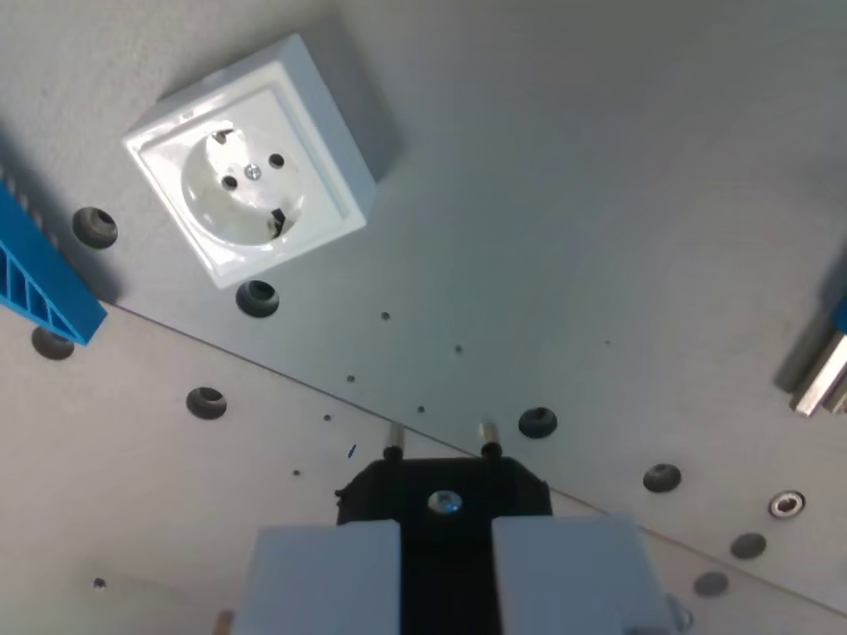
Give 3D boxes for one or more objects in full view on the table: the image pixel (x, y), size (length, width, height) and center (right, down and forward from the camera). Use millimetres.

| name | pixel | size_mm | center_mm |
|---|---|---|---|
| white power socket | [256, 162] | [61, 61, 51] | [-57, -57, 290] |

